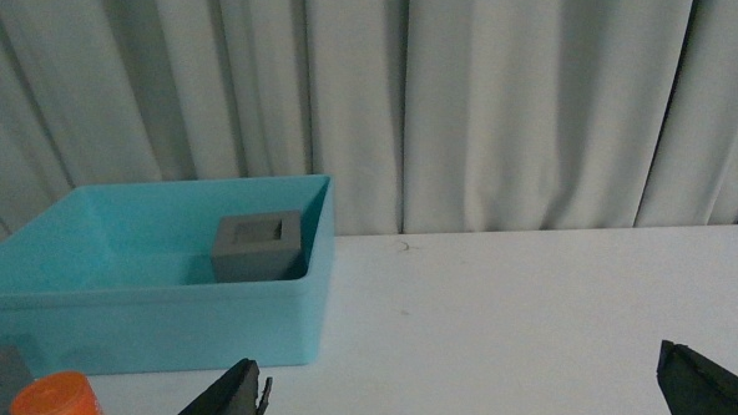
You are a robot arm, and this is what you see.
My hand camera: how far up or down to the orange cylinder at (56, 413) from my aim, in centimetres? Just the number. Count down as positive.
18.8
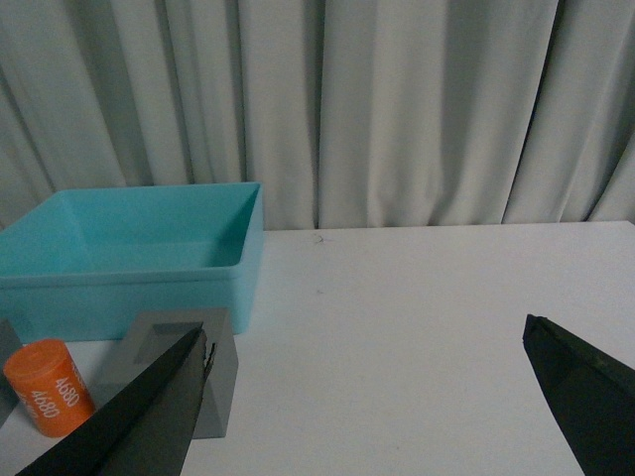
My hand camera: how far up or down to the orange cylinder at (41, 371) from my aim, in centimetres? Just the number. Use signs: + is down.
18.7
